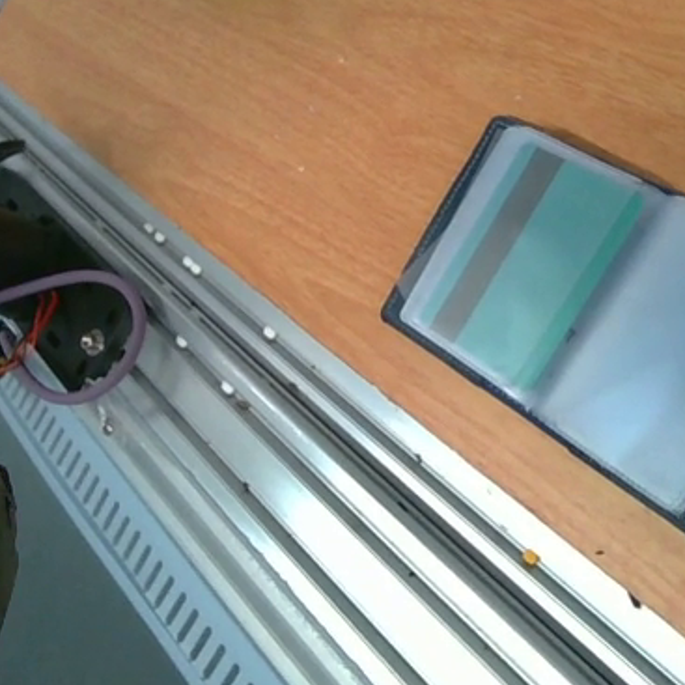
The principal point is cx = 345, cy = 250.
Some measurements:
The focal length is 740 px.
Question: From the spot where the gripper fingertips meet, where is the teal credit card? I want three numbers in inches, along the camera axes x right, y down, z forward.
Answer: (3.2, -1.7, 7.4)

